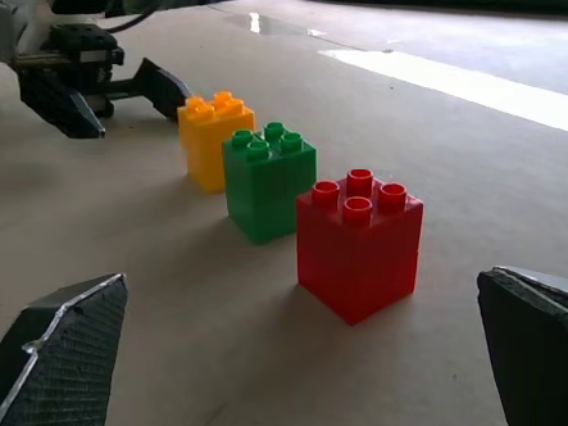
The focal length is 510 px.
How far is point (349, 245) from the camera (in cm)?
15.8
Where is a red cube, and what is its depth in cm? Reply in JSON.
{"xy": [359, 223], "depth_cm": 15.5}
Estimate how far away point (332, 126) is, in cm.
31.8
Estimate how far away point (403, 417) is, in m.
0.136
